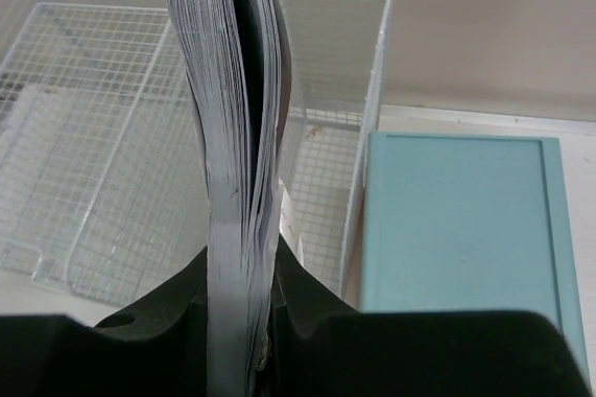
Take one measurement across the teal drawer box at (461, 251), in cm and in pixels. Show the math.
Actual size ≈ 16.1 cm
Edge pixels: (364, 248), (572, 255)
Size in the image = √((572 - 364)² + (255 - 248)²) = 208 px
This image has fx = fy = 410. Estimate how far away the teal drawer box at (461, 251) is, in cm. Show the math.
Depth = focal length · actual size / size in the image = 410 · 16.1 / 208 = 31.7 cm
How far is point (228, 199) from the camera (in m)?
0.090
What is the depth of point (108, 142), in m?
0.631
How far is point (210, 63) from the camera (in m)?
0.087
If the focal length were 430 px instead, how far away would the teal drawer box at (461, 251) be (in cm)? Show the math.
Depth = focal length · actual size / size in the image = 430 · 16.1 / 208 = 33.3 cm
